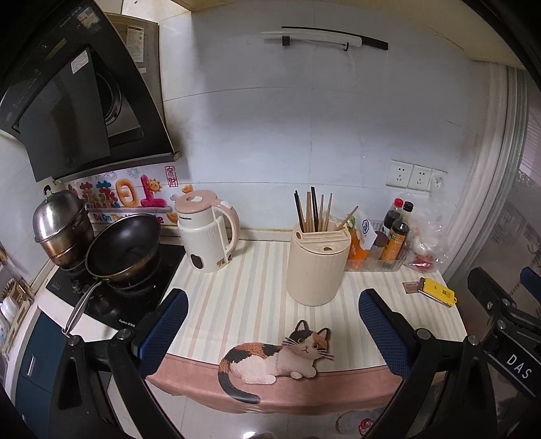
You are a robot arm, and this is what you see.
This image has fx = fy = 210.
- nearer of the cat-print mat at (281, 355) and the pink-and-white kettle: the cat-print mat
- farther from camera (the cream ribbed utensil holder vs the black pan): the black pan
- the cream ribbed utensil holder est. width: 139 millimeters
